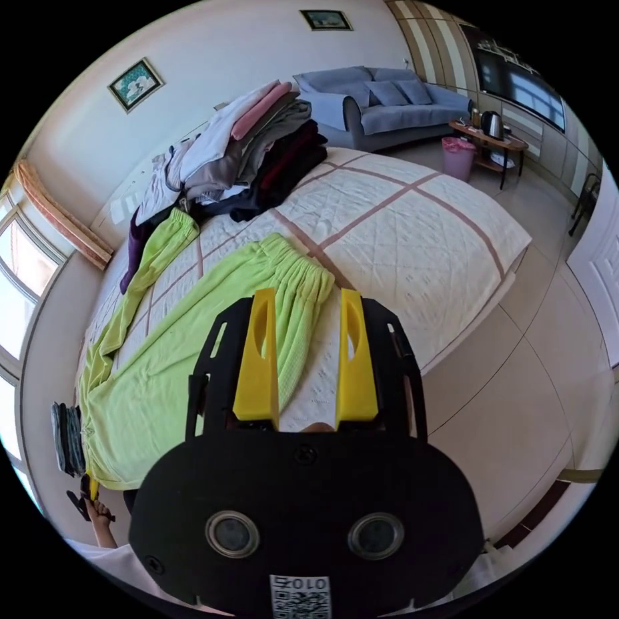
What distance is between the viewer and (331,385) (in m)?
0.18

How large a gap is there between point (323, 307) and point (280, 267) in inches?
2.81

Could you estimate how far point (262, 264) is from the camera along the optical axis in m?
0.24

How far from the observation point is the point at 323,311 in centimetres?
19.1

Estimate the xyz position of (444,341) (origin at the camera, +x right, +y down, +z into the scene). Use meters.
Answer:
(0.146, 0.034, 0.168)

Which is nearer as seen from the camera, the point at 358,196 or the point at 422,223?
the point at 422,223

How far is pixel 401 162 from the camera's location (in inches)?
11.30

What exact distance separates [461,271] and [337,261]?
0.470ft

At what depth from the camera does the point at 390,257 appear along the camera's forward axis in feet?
0.62

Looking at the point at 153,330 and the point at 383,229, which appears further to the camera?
the point at 153,330

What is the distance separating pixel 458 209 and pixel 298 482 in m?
0.31

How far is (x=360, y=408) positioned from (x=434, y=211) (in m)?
0.26

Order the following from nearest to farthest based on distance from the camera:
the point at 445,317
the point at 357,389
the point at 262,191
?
the point at 357,389 < the point at 445,317 < the point at 262,191

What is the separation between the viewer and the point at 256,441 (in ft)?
0.15

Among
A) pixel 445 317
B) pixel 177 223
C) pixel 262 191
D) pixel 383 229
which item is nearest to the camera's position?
pixel 445 317

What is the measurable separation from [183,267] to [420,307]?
1.576ft

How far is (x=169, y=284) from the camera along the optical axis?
374 millimetres

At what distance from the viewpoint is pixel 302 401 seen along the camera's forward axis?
176mm

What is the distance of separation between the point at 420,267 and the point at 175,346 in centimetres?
35.7

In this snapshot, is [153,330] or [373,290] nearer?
[373,290]

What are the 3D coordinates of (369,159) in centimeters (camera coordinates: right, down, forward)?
(13.4, -33.8, 32.8)

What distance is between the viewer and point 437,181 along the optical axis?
0.22 m

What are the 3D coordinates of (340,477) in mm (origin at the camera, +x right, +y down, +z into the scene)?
(8, 46, 38)
